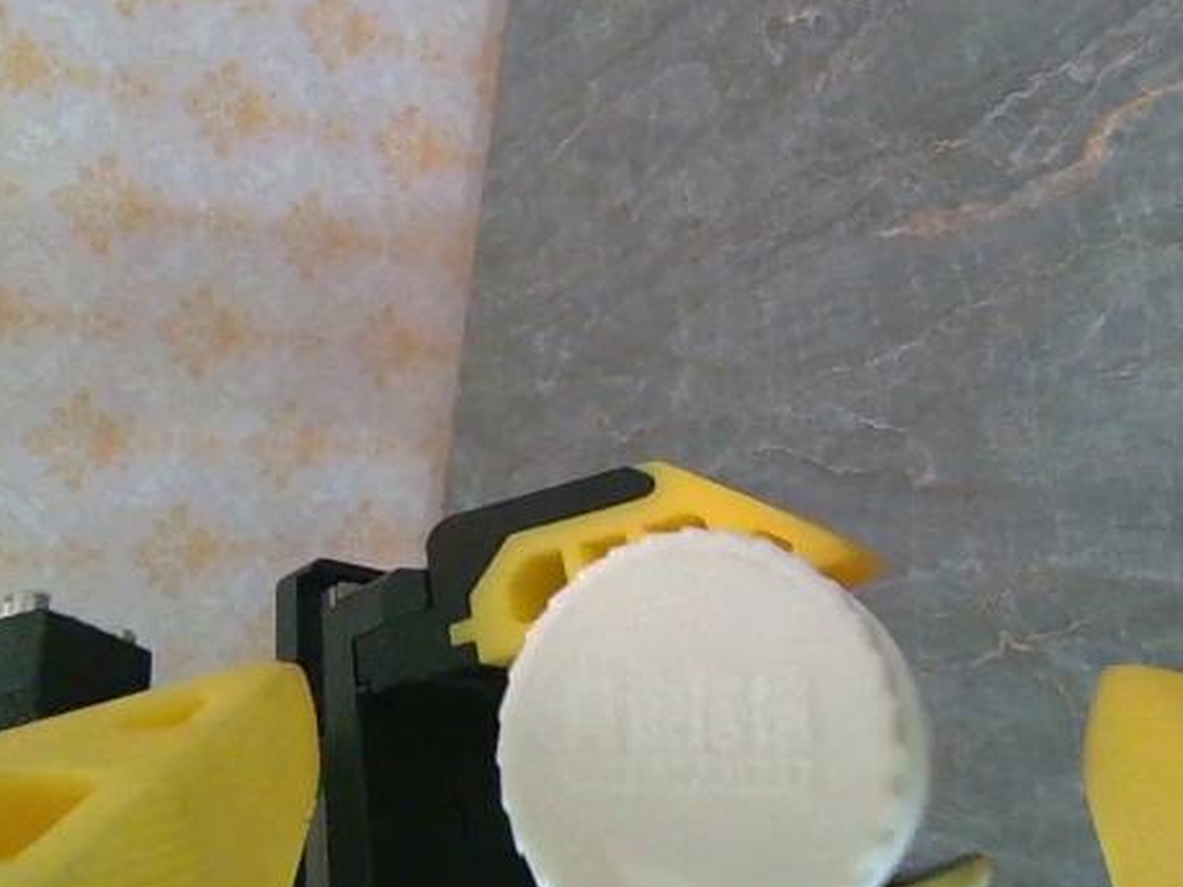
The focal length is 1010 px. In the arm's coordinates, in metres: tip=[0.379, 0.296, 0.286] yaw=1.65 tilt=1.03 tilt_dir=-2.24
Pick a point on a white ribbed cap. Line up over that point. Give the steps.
White ribbed cap: at (715, 731)
Spot straight below the gripper: (818, 696)
Gap right in the image ≈ -0.008 m
Gap up in the image ≈ -0.003 m
Image right, in the arm's axes = (cos(yaw), sin(yaw)) = (cos(1.65), sin(1.65)) = (-0.079, 0.997)
Image up, in the arm's axes = (-sin(yaw), cos(yaw)) = (-0.997, -0.079)
Move = gap right · image right + gap up · image up = -0.008 · (-0.079, 0.997) + (-0.003) · (-0.997, -0.079) = (0.004, -0.008) m
Goal = tip + move = (0.379, 0.296) + (0.004, -0.008) = (0.383, 0.288) m
Length of the move = √(0.004² + (-0.008)²) = 0.009 m
Lined up already (within 0.02 m)? 0.009 < 0.02, so yes
